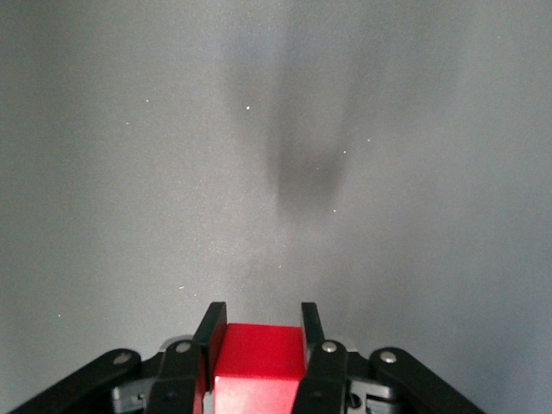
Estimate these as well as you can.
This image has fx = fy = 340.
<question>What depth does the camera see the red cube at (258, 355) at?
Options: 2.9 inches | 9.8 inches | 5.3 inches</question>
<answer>5.3 inches</answer>
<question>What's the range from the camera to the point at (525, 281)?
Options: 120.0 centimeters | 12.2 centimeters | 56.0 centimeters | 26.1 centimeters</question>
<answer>26.1 centimeters</answer>
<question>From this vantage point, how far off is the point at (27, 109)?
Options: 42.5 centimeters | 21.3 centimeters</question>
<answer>21.3 centimeters</answer>
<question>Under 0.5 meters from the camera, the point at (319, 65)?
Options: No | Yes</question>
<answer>Yes</answer>
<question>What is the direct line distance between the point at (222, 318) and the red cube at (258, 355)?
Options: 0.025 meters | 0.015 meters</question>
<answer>0.025 meters</answer>
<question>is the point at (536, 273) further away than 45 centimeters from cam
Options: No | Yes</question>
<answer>No</answer>
